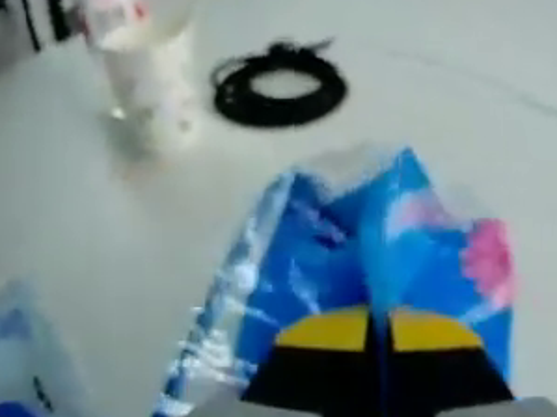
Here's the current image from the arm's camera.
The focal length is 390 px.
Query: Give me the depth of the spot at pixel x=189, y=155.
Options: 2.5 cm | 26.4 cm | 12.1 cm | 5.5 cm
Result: 26.4 cm
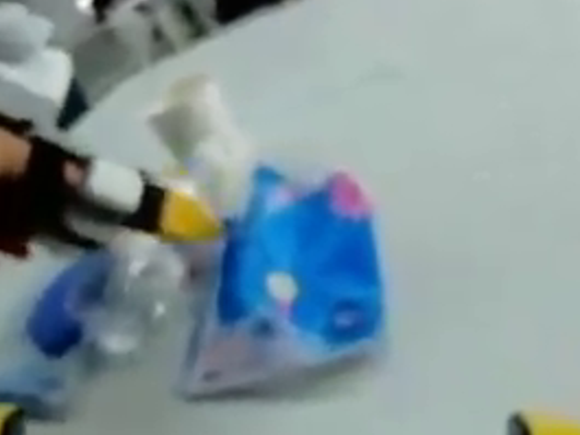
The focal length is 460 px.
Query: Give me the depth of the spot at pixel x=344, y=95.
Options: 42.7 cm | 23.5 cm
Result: 42.7 cm
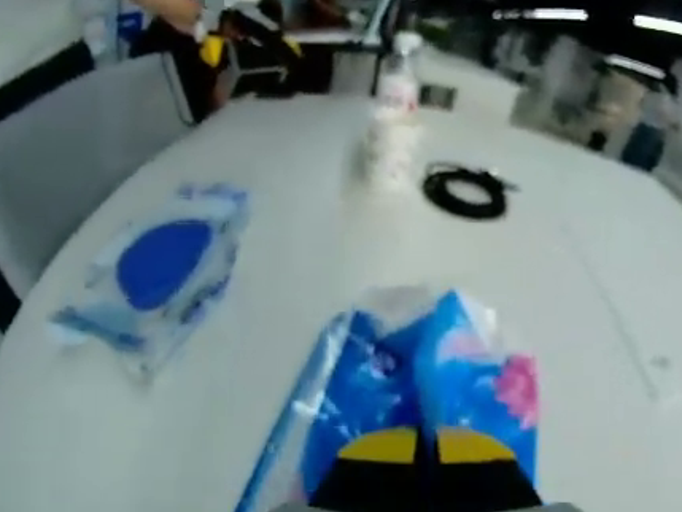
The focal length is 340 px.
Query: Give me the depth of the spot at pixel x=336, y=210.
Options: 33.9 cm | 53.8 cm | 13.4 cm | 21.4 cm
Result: 33.9 cm
